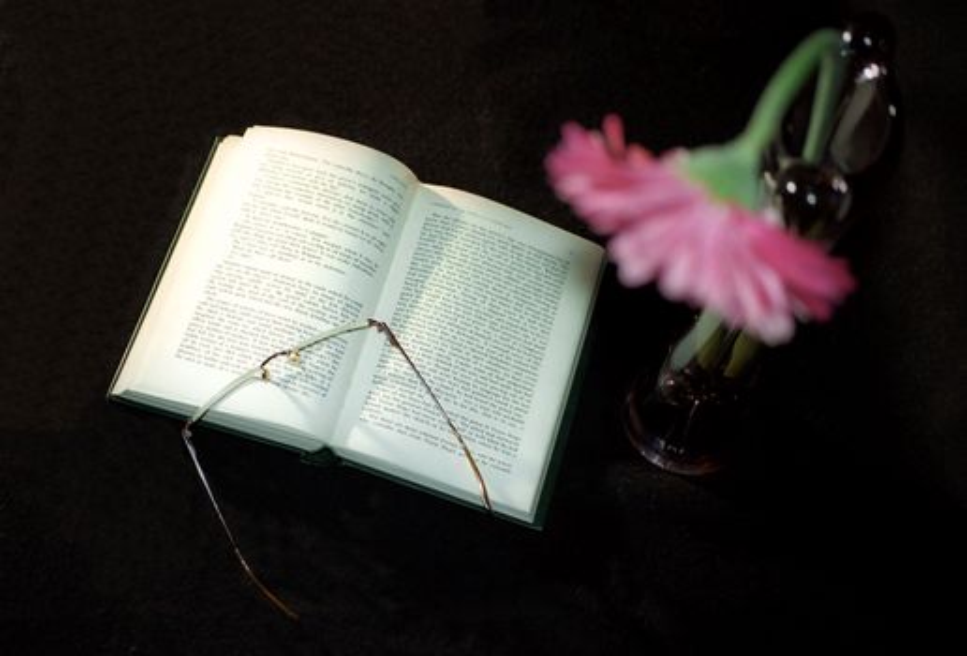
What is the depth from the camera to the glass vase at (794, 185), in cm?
53.9
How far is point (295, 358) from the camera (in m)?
0.745
